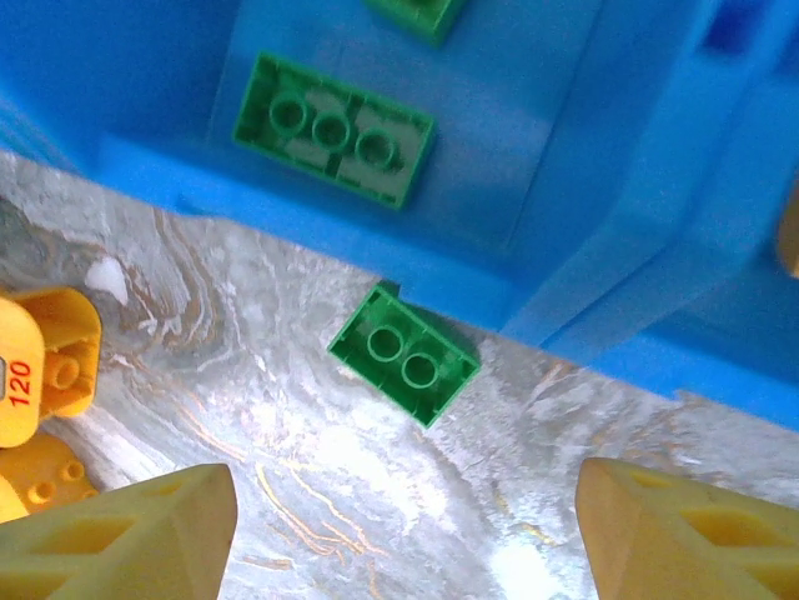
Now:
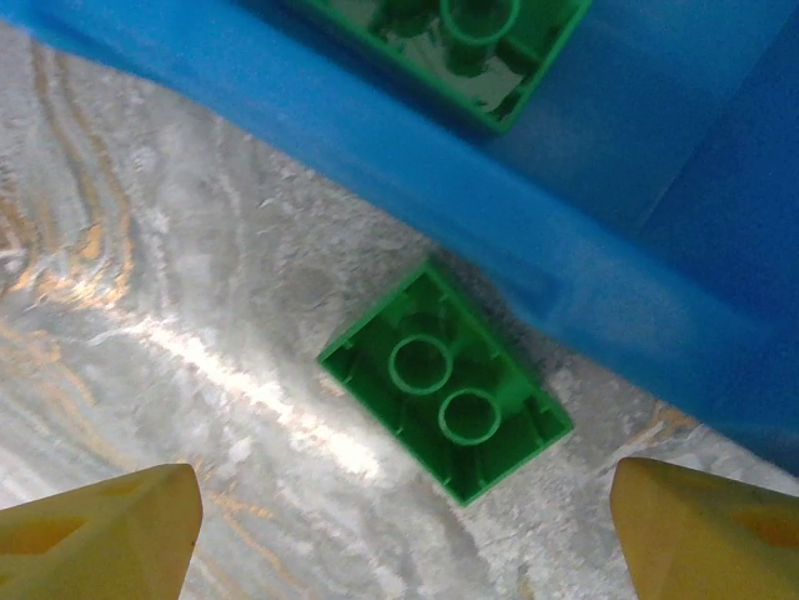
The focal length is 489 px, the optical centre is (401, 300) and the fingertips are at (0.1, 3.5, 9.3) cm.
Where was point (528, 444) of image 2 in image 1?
[459, 382]
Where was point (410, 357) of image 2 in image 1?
[382, 342]
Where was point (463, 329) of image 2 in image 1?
[405, 318]
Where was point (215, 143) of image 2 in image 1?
[256, 238]
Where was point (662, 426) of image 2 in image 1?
[560, 367]
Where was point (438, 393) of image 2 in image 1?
[399, 359]
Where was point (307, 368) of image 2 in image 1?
[329, 364]
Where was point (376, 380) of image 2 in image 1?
[364, 358]
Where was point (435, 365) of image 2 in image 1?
[395, 343]
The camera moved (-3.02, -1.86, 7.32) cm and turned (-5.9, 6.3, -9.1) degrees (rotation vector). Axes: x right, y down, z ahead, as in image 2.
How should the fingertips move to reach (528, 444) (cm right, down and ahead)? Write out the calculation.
Match in image 1: (459, 382)
Lens distortion: small
Corrected for the turn = (459, 382) rotated by (5.9, -6.3, 9.1) degrees = (395, 335)
Disparity in x = 395 - 528 = -133 px
Pixels from centre = 395 - 401 = -6 px
Depth = (focal length × move right - pixels from centre × move ahead) / disparity = (489 × (-3.02) - (-6) × 7.32) / (-133) = (-1476.78 - (-43.92)) / (-133) = -1432.86 / (-133) = 10.8 cm
Right of the camera = (x - centre x) × depth / focal length = (528 - 401) × 10.8 / 489 = 2.8 cm
Down from the camera = (y - centre y) × depth / focal length = (444 - 300) × 10.8 / 489 = 3.2 cm
Offset = (right, down, depth) - fingertips = (2.8, 3.2, 10.8) - (0.1, 3.5, 9.3) = (2.7, -0.3, 1.5) cm
Between the fingers? maybe
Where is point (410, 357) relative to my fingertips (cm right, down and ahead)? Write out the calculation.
Match in image 1: (382, 342)
Lens distortion: small
Corrected for the turn = (382, 342) rotated by (5.9, -6.3, 9.1) degrees = (326, 284)
Disparity in x = 326 - 410 = -84 px
Pixels from centre = 326 - 401 = -75 px
Depth = (focal length × move right - pixels from centre × move ahead) / disparity = (489 × (-3.02) - (-75) × 7.32) / (-84) = (-1476.78 - (-549)) / (-84) = -927.78 / (-84) = 11.0 cm
Right of the camera = (x - centre x) × depth / focal length = (410 - 401) × 11.0 / 489 = 0.2 cm
Down from the camera = (y - centre y) × depth / focal length = (357 - 300) × 11.0 / 489 = 1.3 cm
Offset = (right, down, depth) - fingertips = (0.2, 1.3, 11.0) - (0.1, 3.5, 9.3) = (0.1, -2.2, 1.7) cm
Between the fingers? no
